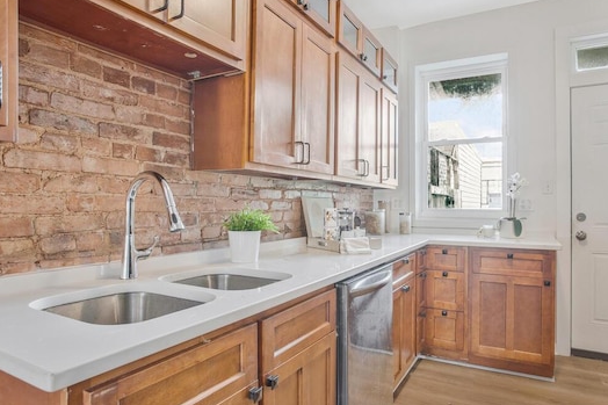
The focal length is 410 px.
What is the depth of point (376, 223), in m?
3.477
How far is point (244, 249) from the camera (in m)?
1.854
